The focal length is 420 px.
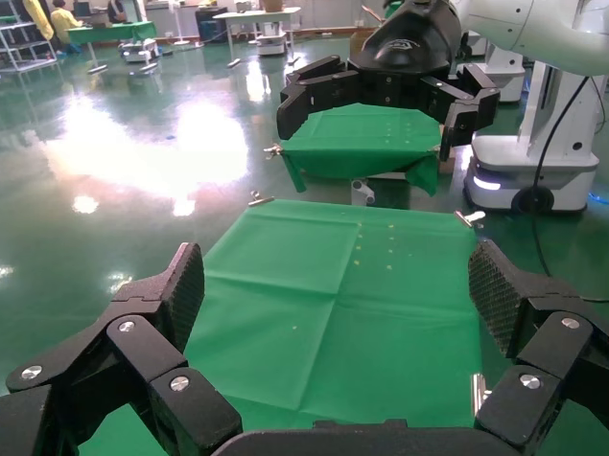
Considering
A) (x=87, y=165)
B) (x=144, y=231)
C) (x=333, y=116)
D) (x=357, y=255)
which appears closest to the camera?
(x=357, y=255)

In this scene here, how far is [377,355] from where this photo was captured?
26.57 inches

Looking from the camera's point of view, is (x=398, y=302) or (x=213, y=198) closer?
(x=398, y=302)

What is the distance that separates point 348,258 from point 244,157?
7.156 feet

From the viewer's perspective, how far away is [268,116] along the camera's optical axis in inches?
144.65

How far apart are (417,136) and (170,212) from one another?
1438mm

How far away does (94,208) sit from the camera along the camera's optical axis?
92.71 inches

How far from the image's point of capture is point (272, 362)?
672 mm

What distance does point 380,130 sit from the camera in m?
1.515

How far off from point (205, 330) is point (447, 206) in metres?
1.729

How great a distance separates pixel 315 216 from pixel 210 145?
231.2 centimetres

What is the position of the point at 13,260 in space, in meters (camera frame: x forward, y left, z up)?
(1.957, 1.366, -0.151)

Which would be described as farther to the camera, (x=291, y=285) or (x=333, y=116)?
(x=333, y=116)

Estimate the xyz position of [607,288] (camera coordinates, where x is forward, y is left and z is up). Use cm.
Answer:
(152.4, -112.7, -22.7)

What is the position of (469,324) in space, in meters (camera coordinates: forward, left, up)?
(0.720, -0.287, -0.168)

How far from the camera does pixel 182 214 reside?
7.503 ft

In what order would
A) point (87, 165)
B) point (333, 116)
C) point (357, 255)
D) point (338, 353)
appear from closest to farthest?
point (338, 353)
point (357, 255)
point (333, 116)
point (87, 165)

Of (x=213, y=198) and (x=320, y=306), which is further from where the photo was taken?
(x=213, y=198)

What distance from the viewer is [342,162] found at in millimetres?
1419

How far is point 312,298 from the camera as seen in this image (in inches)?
31.16

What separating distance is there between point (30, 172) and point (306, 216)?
254.3cm

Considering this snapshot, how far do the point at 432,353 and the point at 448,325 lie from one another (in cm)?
7.2

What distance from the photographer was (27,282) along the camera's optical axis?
1.820 metres
